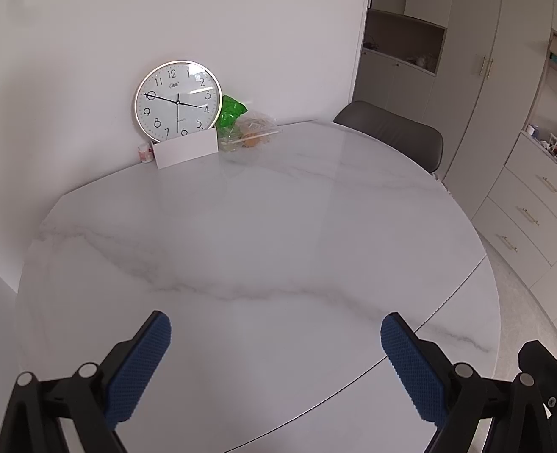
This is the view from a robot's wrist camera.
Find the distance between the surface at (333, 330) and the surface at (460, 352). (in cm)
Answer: 26.9 centimetres.
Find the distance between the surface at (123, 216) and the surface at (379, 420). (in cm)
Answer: 67.9 centimetres.
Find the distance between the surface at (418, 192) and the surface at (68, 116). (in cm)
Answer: 103.6 centimetres.
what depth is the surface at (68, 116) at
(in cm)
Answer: 50.0 centimetres.
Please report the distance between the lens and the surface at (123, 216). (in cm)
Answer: 56.1 centimetres.
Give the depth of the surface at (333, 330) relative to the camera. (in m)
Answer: 0.406 metres.
